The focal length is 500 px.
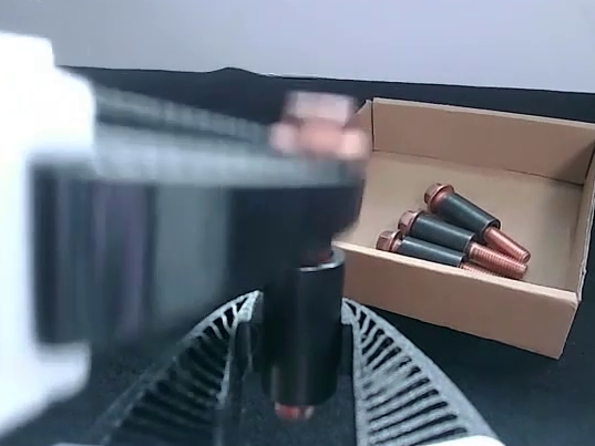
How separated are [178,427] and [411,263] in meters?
0.179

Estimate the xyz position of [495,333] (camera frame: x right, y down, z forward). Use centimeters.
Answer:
(10.0, 5.6, 25.2)

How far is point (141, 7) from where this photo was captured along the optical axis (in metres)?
0.569

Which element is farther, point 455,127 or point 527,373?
point 455,127

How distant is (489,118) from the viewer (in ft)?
1.134

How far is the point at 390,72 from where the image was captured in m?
0.508

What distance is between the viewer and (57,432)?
254 millimetres

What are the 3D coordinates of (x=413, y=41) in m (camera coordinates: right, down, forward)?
(0.111, -0.174, 0.480)

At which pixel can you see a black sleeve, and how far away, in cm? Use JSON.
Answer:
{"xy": [301, 338], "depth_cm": 11.6}

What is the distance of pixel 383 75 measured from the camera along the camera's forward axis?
1.682 ft

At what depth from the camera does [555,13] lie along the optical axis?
422 mm

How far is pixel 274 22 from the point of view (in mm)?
522

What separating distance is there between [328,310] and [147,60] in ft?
1.874

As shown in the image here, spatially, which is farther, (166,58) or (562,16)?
(166,58)

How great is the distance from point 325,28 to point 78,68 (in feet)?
1.140

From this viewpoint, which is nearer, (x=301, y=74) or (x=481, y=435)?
(x=481, y=435)

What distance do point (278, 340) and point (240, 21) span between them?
484 mm

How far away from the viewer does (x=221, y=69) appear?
1.906 ft
